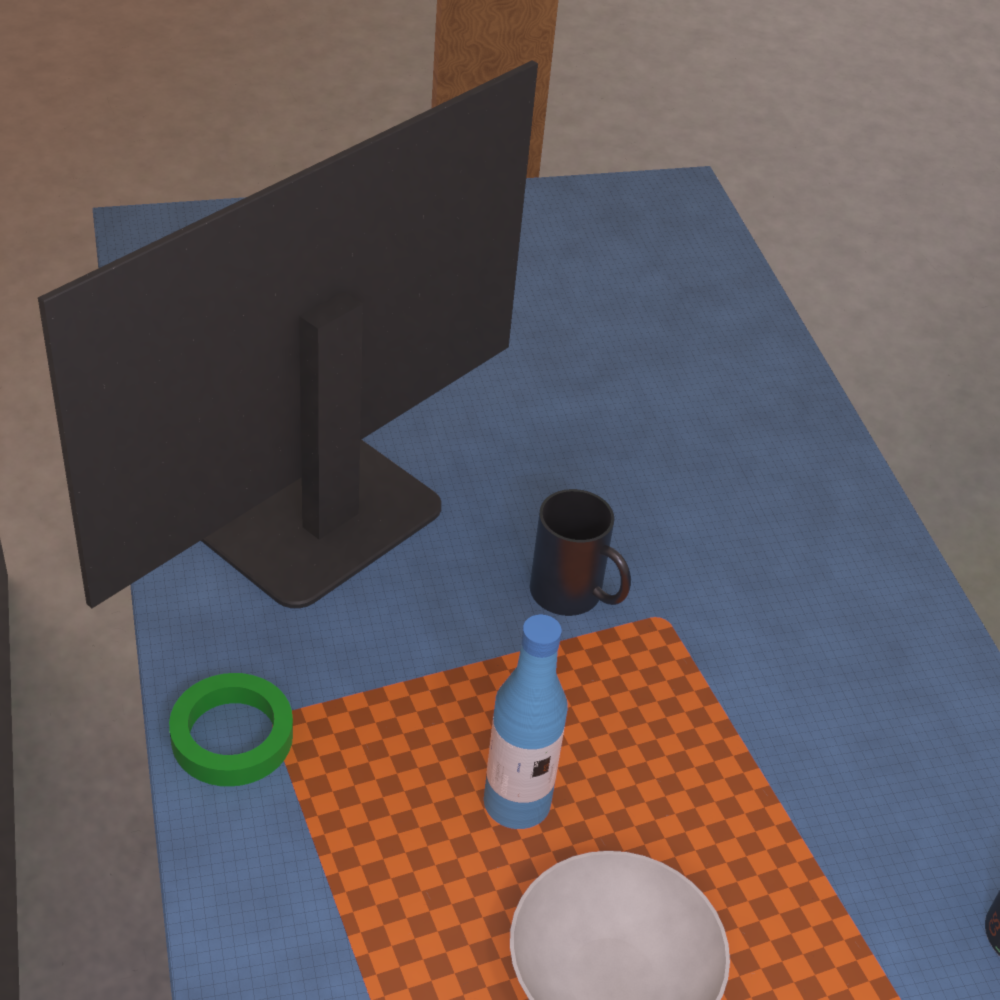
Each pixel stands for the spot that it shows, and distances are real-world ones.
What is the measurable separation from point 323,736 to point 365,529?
258mm

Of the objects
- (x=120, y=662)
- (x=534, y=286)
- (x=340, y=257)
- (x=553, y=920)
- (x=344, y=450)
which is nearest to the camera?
(x=553, y=920)

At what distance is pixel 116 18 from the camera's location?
12.011 feet

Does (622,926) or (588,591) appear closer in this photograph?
(622,926)

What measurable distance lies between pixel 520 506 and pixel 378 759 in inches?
14.19

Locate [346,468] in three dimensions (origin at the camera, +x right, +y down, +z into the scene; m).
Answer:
(-0.152, -0.031, 1.555)

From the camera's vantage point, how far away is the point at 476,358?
66.31 inches

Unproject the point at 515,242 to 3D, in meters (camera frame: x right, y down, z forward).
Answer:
(0.016, -0.266, 1.621)

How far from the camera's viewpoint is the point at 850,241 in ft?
10.613

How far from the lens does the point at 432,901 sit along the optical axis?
1311 mm

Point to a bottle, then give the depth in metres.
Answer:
(527,731), 1.272 metres

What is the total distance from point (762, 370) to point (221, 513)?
0.702m

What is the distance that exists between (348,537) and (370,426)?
115 mm

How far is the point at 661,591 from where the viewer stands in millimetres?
1586

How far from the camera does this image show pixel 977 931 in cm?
133.2

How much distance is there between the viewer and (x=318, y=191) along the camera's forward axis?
1.342 meters

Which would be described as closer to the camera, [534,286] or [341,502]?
[341,502]

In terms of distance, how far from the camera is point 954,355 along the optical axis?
2987 millimetres
